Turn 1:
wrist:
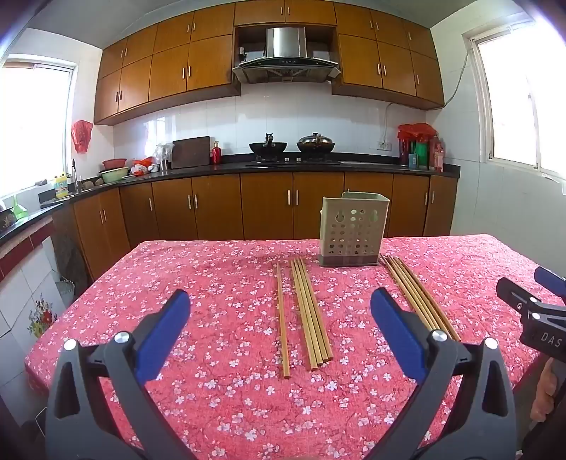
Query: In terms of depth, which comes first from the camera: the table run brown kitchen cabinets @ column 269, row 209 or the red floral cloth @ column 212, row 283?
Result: the red floral cloth
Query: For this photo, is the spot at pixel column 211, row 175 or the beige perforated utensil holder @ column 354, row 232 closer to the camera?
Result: the beige perforated utensil holder @ column 354, row 232
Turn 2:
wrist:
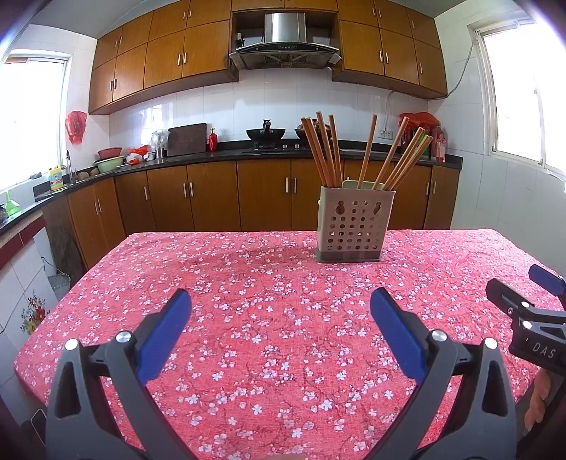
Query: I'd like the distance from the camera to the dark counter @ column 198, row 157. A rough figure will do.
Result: 1.5 meters
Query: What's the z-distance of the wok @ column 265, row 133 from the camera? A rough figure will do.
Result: 1.5 meters
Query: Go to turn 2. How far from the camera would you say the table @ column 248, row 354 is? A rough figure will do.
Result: 0.2 meters
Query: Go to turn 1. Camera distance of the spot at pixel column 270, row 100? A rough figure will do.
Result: 1.8 meters
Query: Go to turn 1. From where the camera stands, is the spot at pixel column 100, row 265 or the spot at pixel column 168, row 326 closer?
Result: the spot at pixel column 168, row 326
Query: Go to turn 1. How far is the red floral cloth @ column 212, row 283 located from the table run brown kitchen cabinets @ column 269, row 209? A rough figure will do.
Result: 1.2 meters
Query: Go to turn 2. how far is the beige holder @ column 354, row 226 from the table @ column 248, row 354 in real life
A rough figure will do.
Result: 0.3 meters
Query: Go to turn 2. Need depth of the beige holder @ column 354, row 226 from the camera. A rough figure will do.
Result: 0.4 meters
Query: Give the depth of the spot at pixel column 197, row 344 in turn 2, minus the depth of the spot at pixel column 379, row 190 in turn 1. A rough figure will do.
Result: -1.3 meters
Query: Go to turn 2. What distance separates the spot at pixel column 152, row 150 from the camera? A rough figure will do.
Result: 1.8 meters
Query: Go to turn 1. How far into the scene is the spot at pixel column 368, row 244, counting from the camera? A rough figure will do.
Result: 0.4 meters
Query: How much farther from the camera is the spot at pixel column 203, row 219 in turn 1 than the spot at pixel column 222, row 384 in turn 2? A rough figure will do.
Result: 1.4 meters
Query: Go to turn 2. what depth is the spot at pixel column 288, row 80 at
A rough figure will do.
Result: 1.7 meters
